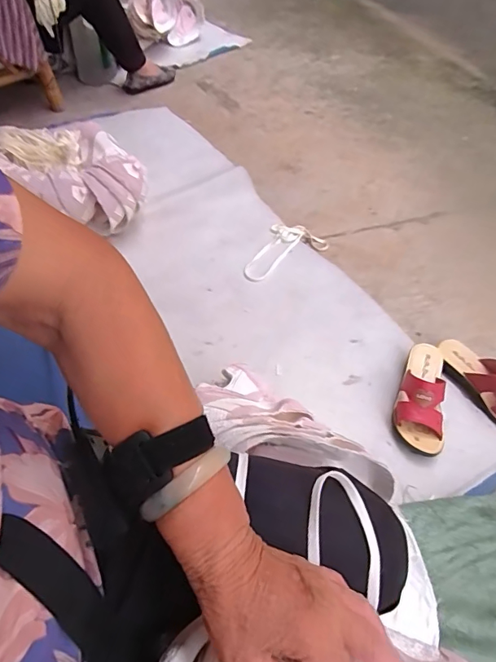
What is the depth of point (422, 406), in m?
0.792
